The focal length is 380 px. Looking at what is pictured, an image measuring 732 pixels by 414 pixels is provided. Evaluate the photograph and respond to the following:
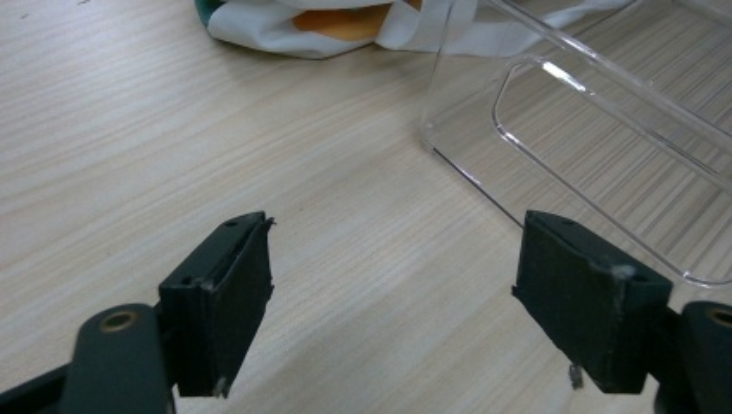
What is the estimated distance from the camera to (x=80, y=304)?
0.131m

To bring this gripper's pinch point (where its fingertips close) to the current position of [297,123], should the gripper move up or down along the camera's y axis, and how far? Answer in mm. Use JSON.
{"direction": "up", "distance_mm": 49}

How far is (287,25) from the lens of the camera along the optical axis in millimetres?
198

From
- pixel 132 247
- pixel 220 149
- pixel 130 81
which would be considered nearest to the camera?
pixel 132 247

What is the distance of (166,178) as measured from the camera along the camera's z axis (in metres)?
0.163

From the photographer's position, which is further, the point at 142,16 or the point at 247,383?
the point at 142,16

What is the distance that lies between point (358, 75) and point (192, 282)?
0.171m

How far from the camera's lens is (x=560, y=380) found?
12.9 centimetres

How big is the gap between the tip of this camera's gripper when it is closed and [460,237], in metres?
0.053

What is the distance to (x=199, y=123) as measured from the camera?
0.598ft

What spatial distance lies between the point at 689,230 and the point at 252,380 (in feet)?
0.632

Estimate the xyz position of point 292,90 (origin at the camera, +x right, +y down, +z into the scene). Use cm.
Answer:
(-3.9, -6.2, 19.9)

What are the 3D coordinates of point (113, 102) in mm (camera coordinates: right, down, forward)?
(-127, -52, 186)

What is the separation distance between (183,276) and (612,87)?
24.7 centimetres

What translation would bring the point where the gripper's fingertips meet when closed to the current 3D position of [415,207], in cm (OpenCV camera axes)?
(1.2, -0.7, 5.0)

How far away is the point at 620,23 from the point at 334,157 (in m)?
0.232

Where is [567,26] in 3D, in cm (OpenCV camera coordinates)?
(13.5, -12.1, 24.9)

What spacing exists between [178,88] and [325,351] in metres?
0.154

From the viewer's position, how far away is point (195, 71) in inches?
7.98

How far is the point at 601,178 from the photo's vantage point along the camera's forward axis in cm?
17.9

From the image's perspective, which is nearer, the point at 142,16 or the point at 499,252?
the point at 499,252

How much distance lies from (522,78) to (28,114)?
0.842ft

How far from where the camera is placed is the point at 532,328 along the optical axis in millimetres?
138

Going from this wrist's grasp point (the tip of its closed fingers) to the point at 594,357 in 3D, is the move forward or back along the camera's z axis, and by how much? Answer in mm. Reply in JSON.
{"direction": "back", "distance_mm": 43}

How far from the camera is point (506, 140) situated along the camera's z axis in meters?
0.189

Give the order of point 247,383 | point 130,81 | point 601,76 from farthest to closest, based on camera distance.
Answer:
1. point 601,76
2. point 130,81
3. point 247,383
